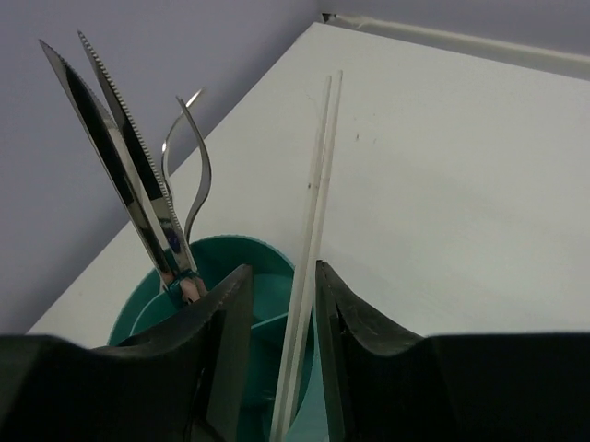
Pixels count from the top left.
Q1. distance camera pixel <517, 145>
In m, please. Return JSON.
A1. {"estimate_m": 0.305}

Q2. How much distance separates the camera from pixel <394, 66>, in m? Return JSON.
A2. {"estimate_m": 0.402}

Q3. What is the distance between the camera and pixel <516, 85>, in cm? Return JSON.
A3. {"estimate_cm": 33.4}

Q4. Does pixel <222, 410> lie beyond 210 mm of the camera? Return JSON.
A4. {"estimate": false}

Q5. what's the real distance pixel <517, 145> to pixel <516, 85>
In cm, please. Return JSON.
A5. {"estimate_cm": 7.1}

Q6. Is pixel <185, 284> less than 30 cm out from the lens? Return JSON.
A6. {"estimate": true}

